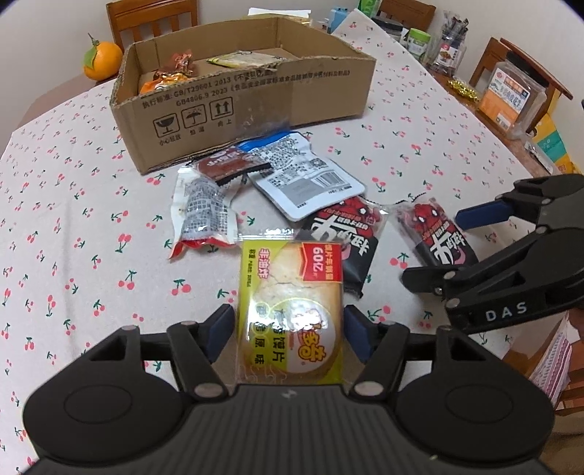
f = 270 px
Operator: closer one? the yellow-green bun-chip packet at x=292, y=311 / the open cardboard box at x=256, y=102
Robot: the yellow-green bun-chip packet
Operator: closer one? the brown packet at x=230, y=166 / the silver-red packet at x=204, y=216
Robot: the silver-red packet
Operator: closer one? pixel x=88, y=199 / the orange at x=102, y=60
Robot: pixel x=88, y=199
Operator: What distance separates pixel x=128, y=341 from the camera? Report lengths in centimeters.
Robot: 7.7 cm
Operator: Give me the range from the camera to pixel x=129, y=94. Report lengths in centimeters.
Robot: 22.0 cm
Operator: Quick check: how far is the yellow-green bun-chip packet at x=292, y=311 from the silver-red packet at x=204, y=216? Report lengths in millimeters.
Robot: 89 mm
